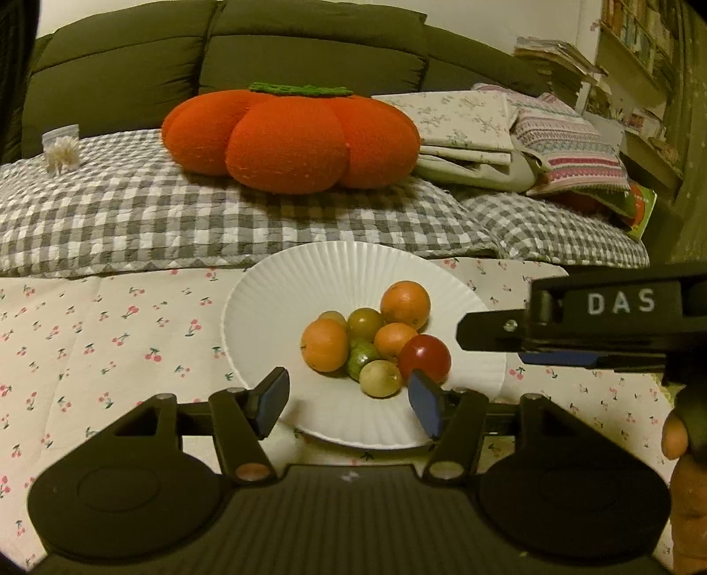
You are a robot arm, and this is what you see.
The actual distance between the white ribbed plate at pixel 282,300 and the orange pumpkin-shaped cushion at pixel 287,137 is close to 0.16 m.
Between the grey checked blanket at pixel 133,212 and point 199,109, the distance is 0.14 m.
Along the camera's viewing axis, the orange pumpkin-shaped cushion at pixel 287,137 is 0.30 m out.
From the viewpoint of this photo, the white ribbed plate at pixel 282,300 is 0.26 m away.
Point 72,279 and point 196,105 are 0.25 m apart.
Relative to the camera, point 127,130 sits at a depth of 0.59 m.
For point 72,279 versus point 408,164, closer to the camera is point 72,279.
